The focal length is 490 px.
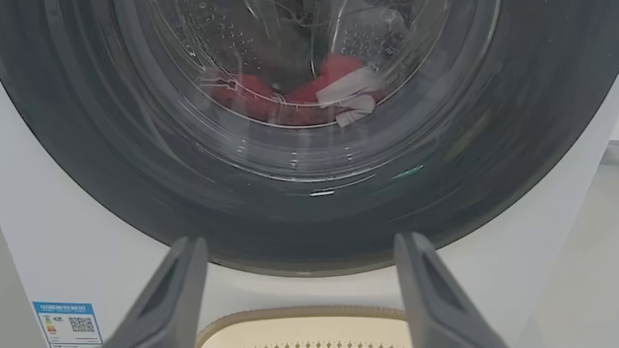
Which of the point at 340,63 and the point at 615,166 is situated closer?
the point at 340,63

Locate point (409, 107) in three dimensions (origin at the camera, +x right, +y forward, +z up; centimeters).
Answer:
(8.8, 42.7, 5.7)

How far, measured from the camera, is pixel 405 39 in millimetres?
435

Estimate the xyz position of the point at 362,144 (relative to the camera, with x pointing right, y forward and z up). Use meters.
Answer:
(0.047, 0.434, 0.025)

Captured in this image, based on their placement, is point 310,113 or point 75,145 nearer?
point 75,145

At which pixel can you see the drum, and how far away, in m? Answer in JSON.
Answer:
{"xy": [214, 29], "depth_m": 0.430}

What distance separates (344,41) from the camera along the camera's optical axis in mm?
455

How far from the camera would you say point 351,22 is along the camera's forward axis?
438 mm

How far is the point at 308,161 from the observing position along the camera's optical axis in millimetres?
439

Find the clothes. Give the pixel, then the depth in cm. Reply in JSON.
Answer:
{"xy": [293, 99], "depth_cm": 47.8}

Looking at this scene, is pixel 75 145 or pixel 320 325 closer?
pixel 75 145

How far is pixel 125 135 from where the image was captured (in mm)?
377

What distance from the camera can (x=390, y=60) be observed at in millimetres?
459

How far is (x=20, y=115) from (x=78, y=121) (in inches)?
1.70

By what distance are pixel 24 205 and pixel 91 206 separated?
2.37 inches

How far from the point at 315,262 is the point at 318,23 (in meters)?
0.217

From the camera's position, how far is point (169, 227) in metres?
0.406

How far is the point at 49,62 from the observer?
330 millimetres

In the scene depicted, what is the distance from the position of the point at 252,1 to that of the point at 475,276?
1.144 ft
